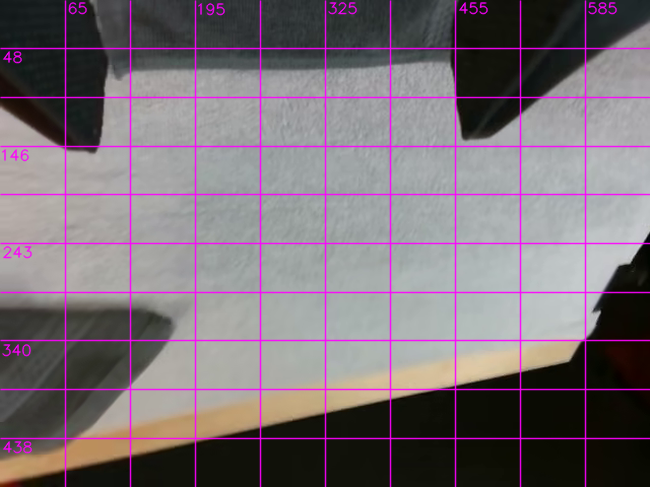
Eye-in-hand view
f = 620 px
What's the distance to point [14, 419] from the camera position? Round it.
~0.38 m

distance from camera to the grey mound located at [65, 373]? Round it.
~0.40 m

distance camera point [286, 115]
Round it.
~0.41 m

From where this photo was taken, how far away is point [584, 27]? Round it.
~0.07 m

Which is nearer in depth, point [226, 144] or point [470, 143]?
point [226, 144]

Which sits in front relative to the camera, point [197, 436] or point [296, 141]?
point [296, 141]

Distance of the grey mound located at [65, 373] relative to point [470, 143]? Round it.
~0.35 m

